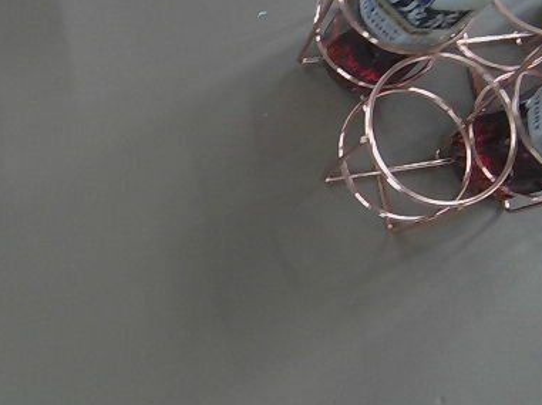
<question>What's the depth to the point at 404,260? I need it in meters. Return JSON.</question>
<answer>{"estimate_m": 0.46}</answer>
<question>Calculate the distance from the point at 528,111 to the point at 245,111. I need it in meters. Return JSON.</question>
<answer>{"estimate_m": 0.18}</answer>
<question>Camera-wise, the point at 528,111 or the point at 192,20, which is closer? Return JSON.</question>
<answer>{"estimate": "point at 528,111"}</answer>
<question>What distance is the point at 128,282 from the camera at? I need it in meters. Return JSON.</question>
<answer>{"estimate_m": 0.43}</answer>
<question>distance camera the point at 245,111
I need it in meters. Return JSON.</question>
<answer>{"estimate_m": 0.46}</answer>
<question>Can you measure the point at 192,20 to the point at 128,282? I need it in meters. Return JSON.</question>
<answer>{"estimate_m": 0.19}</answer>
<question>What's the camera depth reading for the point at 124,280? I need it in meters. Return JSON.</question>
<answer>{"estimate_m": 0.43}</answer>
